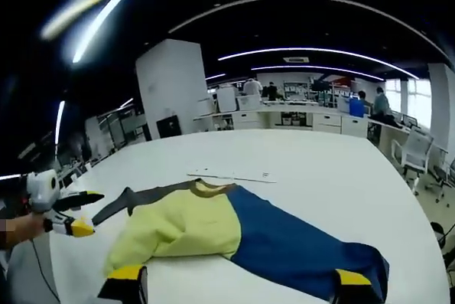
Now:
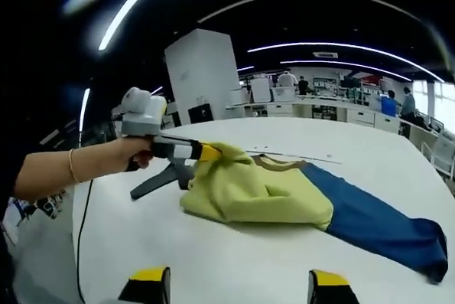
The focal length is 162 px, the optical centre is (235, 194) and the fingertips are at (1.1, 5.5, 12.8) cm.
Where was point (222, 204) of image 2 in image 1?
[144, 240]
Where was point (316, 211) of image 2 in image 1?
[219, 242]
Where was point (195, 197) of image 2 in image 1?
[129, 231]
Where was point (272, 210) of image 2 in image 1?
[184, 244]
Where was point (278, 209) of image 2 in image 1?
[190, 242]
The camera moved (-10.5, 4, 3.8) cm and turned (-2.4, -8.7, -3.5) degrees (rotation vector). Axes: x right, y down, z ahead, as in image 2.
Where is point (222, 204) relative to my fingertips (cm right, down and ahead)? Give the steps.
Match in image 1: (144, 240)
Lens distortion: too large to triangulate
Depth ≈ 25.5 cm
Right of the camera = (x − centre x) × depth / focal length = (222 − 235) × 25.5 / 162 = -2.0 cm
Down from the camera = (y − centre y) × depth / focal length = (204 − 194) × 25.5 / 162 = 1.6 cm
From the fingertips = (right, down, depth) − fingertips = (-2.0, 1.6, 25.5) − (1.1, 5.5, 12.8) = (-3.1, -3.9, 12.7) cm
Between the fingers? no
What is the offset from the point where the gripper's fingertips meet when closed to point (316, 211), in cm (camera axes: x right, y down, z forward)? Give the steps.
Match in image 1: (219, 242)
Lens distortion: too large to triangulate
Depth ≈ 20.6 cm
Right of the camera ≈ 11.4 cm
Down from the camera ≈ 2.4 cm
From the fingertips = (right, down, depth) − fingertips = (11.4, 2.4, 20.6) − (1.1, 5.5, 12.8) = (10.3, -3.1, 7.8) cm
Between the fingers? no
